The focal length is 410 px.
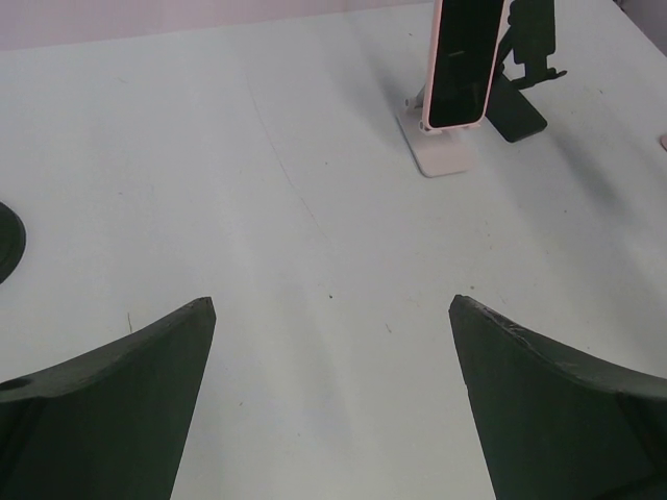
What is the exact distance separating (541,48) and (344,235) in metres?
0.324

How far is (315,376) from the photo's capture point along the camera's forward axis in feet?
1.206

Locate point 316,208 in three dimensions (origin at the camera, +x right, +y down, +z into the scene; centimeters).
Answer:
(-2.3, -4.8, 44.5)

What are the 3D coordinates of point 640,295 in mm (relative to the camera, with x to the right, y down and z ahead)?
(341, 47, 453)

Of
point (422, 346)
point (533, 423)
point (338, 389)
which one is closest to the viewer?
point (533, 423)

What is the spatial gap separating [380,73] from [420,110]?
8.6cm

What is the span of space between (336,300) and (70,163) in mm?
318

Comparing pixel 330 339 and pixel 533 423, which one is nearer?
pixel 533 423

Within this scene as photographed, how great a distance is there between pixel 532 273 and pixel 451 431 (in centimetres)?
19.6

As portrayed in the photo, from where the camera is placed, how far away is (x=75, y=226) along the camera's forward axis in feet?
1.309

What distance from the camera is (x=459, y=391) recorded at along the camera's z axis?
1.243ft

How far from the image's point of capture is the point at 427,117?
44.1cm

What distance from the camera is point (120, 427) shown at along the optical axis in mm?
87

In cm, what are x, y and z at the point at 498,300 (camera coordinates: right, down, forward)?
(16.9, 5.0, 42.6)

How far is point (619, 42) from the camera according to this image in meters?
0.666

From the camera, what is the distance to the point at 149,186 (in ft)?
1.407

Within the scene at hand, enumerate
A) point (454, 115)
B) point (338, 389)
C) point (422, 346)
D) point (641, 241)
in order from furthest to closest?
1. point (641, 241)
2. point (454, 115)
3. point (422, 346)
4. point (338, 389)

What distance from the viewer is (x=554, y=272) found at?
0.451 m

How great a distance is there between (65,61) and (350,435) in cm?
53.5

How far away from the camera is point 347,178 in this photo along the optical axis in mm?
468

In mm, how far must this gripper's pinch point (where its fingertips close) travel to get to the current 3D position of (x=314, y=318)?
247

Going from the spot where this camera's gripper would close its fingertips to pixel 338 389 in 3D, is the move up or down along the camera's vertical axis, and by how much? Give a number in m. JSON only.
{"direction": "down", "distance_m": 0.104}

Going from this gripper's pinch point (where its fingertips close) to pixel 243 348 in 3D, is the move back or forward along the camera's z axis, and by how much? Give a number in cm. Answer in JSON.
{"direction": "forward", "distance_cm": 22.0}

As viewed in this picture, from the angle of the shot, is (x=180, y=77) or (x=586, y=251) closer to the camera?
(x=586, y=251)

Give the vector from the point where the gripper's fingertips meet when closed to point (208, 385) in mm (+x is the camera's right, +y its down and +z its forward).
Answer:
(-109, 98, 203)

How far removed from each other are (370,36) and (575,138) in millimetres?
320

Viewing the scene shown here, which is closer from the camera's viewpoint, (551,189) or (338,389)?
(338,389)
